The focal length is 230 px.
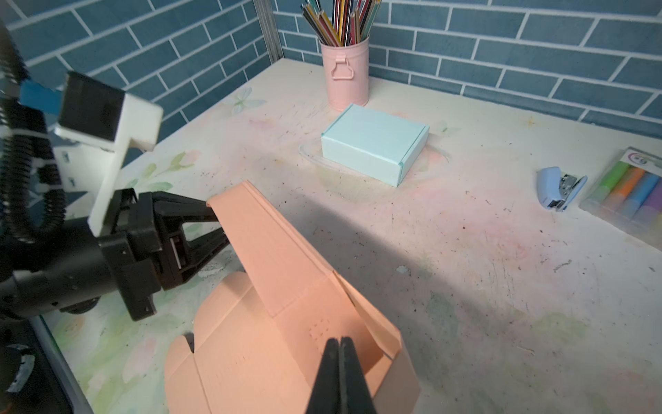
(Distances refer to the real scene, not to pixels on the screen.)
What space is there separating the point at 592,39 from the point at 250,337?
0.634 metres

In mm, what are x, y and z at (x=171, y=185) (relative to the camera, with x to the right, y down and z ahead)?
(-309, -54, 436)

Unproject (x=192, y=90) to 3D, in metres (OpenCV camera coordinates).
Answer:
(-0.371, -0.303, 0.602)

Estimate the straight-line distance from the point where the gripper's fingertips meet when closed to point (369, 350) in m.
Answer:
0.023

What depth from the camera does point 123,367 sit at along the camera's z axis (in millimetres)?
269

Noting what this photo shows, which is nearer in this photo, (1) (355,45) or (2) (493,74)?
(1) (355,45)

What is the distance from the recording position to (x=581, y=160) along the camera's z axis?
369 mm

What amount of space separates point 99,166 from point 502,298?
387mm

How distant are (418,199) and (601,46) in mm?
374

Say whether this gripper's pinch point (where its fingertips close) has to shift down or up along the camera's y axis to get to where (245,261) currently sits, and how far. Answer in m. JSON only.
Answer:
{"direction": "up", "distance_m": 0.025}

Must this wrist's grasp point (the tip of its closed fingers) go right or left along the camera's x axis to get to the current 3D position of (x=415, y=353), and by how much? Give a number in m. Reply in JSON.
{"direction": "right", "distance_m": 0.084}

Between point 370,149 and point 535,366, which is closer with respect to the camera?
point 535,366

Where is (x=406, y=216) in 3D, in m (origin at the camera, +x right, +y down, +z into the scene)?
(0.102, 0.001, 0.343)

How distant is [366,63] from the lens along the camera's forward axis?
46.1cm

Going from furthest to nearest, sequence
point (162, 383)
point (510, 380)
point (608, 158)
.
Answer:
point (608, 158) > point (162, 383) > point (510, 380)

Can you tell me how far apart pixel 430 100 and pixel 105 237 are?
1.821 ft

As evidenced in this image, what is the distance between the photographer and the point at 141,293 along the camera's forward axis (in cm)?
16.0

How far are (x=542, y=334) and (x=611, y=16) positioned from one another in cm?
45.0

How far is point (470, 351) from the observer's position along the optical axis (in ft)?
0.798

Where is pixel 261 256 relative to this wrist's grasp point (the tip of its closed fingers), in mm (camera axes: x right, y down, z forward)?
(-45, -27, 47)

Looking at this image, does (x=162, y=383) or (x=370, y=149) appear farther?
(x=370, y=149)

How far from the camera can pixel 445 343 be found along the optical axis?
0.250 meters

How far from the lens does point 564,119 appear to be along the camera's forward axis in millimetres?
425

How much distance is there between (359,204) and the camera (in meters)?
0.364

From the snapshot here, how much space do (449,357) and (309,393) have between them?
0.150 metres

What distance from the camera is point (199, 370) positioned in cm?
23.8

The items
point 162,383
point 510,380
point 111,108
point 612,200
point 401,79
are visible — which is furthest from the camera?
point 401,79
